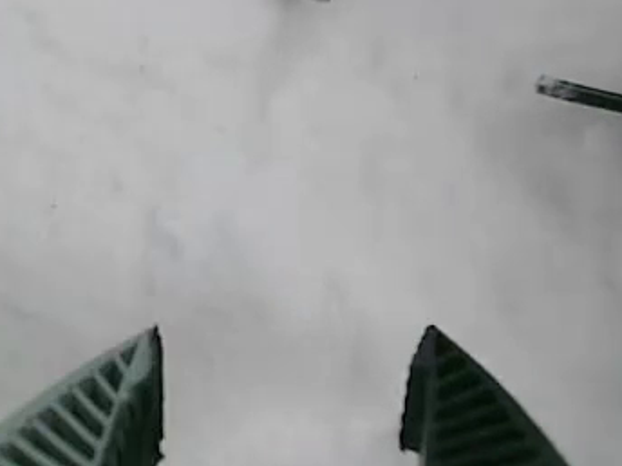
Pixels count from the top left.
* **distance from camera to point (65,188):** 172 mm
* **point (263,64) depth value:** 172 mm
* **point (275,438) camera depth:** 162 mm
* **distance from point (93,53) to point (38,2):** 18 mm
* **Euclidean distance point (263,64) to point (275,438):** 77 mm
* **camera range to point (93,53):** 175 mm
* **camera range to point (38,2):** 178 mm
